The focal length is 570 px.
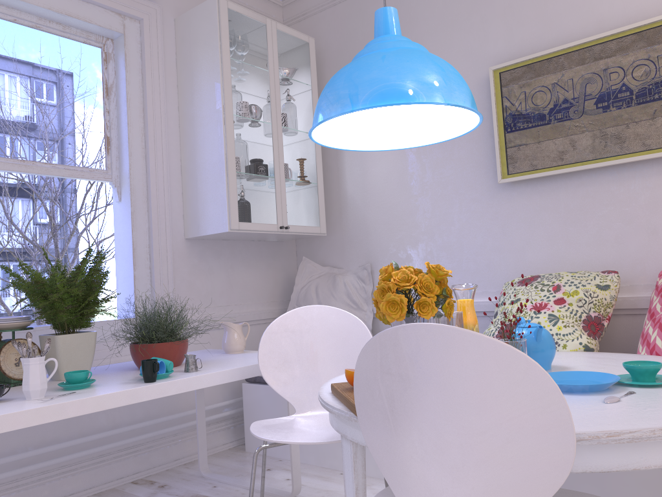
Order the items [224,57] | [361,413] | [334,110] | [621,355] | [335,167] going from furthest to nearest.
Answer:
[335,167] → [224,57] → [621,355] → [334,110] → [361,413]

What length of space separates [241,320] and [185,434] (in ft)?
2.44

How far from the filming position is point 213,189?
3161 millimetres

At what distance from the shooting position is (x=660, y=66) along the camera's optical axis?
2562 mm

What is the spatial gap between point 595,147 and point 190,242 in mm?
2218

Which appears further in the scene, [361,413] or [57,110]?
[57,110]

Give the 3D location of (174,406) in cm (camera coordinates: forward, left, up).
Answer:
(317, 86, -88)

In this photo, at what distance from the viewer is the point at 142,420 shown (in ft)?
9.90

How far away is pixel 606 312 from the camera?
252 centimetres

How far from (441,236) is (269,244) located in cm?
118

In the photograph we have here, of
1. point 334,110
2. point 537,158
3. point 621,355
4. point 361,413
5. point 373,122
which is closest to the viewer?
point 361,413

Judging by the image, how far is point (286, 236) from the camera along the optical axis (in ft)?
11.8

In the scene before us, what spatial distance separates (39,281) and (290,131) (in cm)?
186

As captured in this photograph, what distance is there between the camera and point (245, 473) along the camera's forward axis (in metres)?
2.88

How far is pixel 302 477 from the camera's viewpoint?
2.76m

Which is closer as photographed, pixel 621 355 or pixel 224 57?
pixel 621 355

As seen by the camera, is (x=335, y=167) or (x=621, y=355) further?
(x=335, y=167)

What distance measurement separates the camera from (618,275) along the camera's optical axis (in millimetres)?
2577

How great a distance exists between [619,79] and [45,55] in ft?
9.26

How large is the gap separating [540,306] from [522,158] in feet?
2.70

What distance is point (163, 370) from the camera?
6.83 feet

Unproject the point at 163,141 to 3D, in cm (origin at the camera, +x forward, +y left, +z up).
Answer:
(325, 95, 61)

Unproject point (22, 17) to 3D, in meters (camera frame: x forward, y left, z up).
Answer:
(2.85, 1.53, 1.14)
